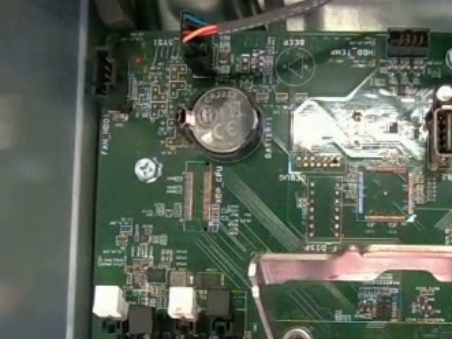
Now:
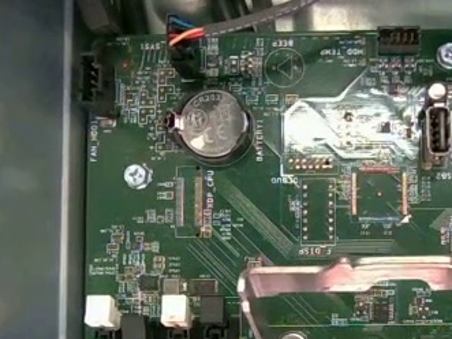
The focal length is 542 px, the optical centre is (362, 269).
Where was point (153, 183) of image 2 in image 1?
[163, 177]
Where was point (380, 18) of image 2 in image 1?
[390, 20]
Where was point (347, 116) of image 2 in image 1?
[355, 116]
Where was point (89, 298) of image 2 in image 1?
[97, 288]
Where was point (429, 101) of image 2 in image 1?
[437, 103]
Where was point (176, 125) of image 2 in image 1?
[187, 120]
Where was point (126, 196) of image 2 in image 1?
[136, 189]
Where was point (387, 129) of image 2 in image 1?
[394, 129]
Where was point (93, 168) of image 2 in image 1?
[104, 161]
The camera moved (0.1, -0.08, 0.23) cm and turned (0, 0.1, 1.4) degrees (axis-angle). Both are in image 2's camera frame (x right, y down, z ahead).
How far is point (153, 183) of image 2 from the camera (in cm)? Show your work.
Match in image 1: (163, 177)
Lens distortion: small
With the camera's turn undone = (163, 177) rotated by (0, -0.1, -1.4) degrees = (160, 182)
Shift in x = 160 − 153 = 7 px, too small to triangulate
Estimated depth ≈ 16.2 cm
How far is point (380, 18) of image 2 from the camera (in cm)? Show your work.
Match in image 1: (390, 20)
Lens distortion: small
With the camera's turn undone = (390, 20) rotated by (0, -0.1, -1.4) degrees = (383, 19)
Shift in x = 383 − 380 = 3 px, too small to triangulate
Estimated depth ≈ 17.8 cm
